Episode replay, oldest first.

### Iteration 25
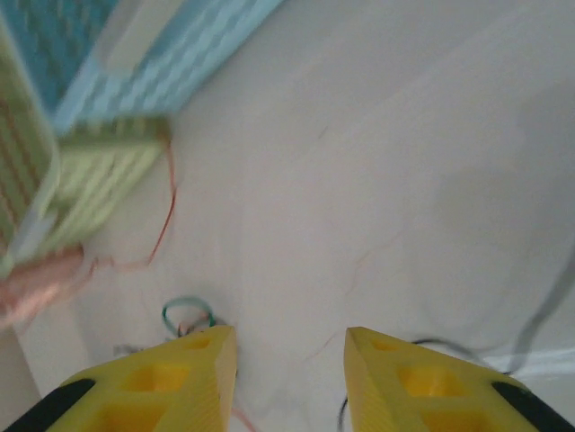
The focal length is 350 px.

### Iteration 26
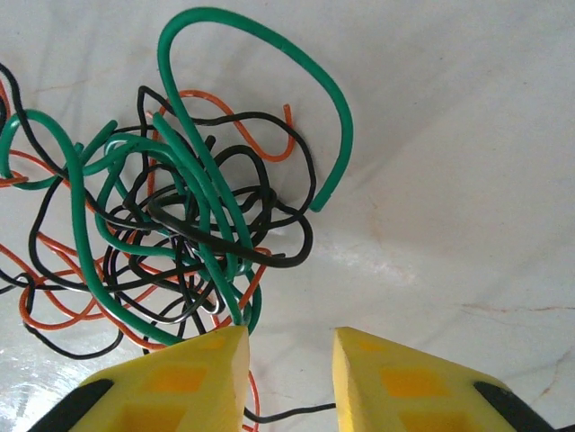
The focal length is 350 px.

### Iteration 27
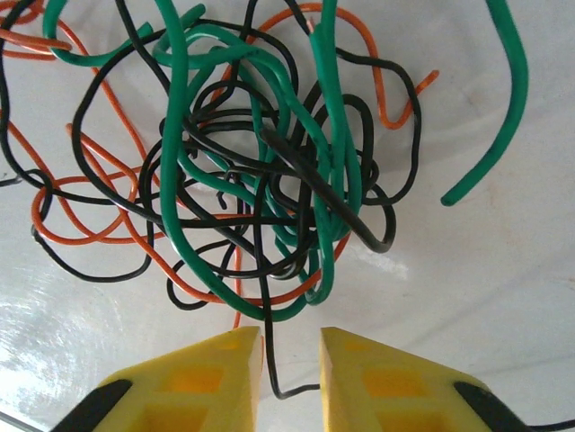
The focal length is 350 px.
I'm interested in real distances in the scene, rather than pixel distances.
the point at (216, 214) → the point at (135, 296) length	5.8 centimeters
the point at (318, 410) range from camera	15.0 centimeters
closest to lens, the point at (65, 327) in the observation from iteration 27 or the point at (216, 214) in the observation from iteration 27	The point at (216, 214) in the observation from iteration 27
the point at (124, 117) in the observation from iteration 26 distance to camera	12.1 centimeters
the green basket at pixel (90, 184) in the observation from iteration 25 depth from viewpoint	24.7 centimeters
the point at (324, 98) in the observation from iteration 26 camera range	10.2 centimeters
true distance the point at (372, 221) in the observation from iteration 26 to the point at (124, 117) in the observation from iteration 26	9.1 centimeters
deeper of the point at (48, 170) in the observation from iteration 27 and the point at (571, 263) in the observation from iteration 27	The point at (48, 170) in the observation from iteration 27
